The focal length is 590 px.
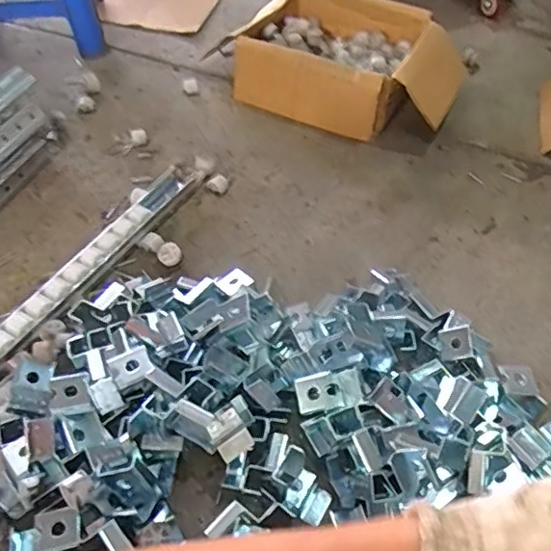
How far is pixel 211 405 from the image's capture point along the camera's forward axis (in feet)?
2.46

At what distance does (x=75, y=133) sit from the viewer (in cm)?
119.8

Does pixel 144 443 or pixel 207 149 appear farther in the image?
pixel 207 149

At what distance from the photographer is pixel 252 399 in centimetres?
75.6

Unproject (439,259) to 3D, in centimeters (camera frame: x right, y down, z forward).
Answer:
(28.0, -2.7, 98.9)

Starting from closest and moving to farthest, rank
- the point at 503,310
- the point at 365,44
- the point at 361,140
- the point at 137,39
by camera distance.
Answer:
the point at 503,310 < the point at 361,140 < the point at 365,44 < the point at 137,39

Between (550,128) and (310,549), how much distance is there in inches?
45.50

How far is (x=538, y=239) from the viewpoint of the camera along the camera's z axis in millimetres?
1036

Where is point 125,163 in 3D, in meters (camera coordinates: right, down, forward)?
(-0.285, -0.214, 1.163)

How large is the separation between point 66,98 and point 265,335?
75.6cm

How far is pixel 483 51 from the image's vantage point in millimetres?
1442

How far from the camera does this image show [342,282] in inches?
37.46

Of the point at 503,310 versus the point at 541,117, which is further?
the point at 541,117

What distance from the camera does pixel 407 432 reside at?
69.5 centimetres

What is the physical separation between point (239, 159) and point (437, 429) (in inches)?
24.87

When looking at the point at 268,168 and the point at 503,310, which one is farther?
the point at 268,168

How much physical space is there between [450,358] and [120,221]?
0.55 m

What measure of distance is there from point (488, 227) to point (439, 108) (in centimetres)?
27.5

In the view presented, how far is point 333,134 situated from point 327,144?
0.04m

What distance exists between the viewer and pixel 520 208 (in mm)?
1079

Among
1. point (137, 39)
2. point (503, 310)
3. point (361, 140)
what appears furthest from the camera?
point (137, 39)

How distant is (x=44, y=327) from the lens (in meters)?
0.85

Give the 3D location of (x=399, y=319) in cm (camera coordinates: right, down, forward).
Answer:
(17.5, 6.2, 82.1)
